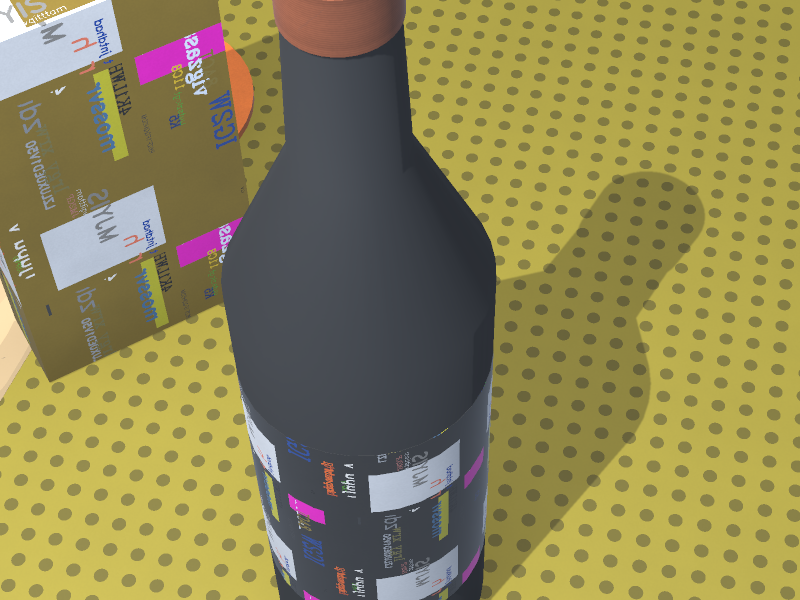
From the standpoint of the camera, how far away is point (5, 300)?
2.204 ft

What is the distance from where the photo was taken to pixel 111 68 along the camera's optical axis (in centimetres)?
54.0

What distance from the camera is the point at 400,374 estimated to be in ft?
1.38

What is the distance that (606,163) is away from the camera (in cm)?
70.9

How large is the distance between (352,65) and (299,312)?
0.261 ft

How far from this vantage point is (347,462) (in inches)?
17.87

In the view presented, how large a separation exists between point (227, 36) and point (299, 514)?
333mm

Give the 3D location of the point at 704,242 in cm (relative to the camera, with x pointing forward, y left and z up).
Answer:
(68.2, -12.9, 2.4)

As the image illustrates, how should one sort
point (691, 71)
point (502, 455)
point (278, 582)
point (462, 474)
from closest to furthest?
1. point (462, 474)
2. point (278, 582)
3. point (502, 455)
4. point (691, 71)

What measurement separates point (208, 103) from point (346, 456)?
17.8cm

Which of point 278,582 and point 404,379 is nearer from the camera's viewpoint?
point 404,379

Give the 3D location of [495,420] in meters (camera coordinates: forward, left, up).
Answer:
(0.632, -0.038, -0.047)

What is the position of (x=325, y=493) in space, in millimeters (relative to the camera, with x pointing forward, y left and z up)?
(472, 22, -57)

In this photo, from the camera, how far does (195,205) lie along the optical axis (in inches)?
24.17

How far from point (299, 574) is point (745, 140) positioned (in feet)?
1.01

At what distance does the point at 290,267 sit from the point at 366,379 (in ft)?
0.12

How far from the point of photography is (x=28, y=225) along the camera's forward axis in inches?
22.59

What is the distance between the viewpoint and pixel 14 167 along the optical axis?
1.803 ft

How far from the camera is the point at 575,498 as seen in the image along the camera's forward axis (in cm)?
61.1

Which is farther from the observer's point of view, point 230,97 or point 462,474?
point 230,97

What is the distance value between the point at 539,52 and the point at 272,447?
33.9 cm

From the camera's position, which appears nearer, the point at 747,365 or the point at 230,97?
the point at 230,97

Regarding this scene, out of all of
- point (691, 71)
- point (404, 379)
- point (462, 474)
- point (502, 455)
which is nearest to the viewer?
point (404, 379)
